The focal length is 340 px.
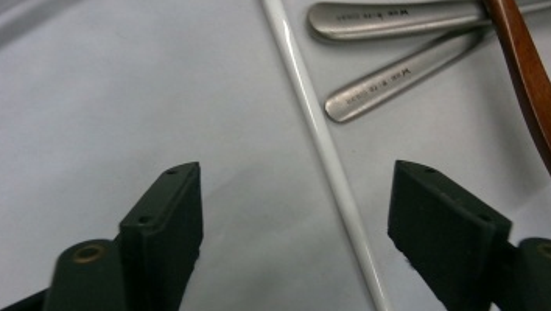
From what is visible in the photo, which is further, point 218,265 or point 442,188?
point 218,265

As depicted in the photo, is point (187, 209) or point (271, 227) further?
point (271, 227)

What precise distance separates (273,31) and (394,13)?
0.050 meters

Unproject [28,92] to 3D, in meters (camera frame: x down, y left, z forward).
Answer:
(-0.023, 0.092, 0.124)

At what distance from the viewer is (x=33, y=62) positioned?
4.93 inches

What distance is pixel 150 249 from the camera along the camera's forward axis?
0.206 feet

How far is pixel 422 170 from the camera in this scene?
93 mm

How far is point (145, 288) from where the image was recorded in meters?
0.065

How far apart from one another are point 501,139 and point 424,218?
88mm

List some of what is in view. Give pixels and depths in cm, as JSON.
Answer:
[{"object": "chopstick", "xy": [301, 92], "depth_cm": 13.6}]

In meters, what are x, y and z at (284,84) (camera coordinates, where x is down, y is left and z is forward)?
(-0.028, -0.003, 0.136)

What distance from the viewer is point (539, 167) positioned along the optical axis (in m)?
0.146

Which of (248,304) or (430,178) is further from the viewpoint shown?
(248,304)

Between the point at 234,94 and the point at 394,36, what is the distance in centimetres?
6.9

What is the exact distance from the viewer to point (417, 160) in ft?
0.458

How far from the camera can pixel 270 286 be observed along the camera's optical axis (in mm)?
126

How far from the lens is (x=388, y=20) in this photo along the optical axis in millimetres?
138
